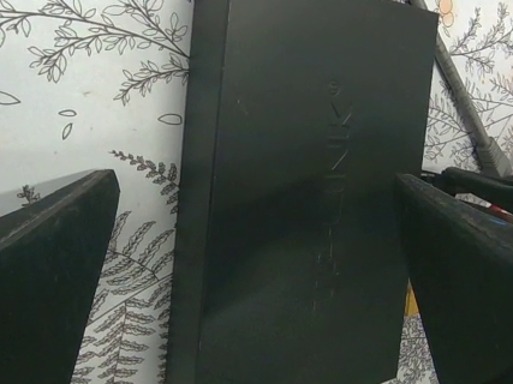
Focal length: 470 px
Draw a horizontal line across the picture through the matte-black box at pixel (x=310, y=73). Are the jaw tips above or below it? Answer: The jaw tips appear below the matte-black box at pixel (x=310, y=73) in the picture.
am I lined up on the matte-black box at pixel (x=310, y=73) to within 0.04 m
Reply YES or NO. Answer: YES
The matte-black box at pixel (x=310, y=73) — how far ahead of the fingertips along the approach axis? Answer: Close to 35 mm.
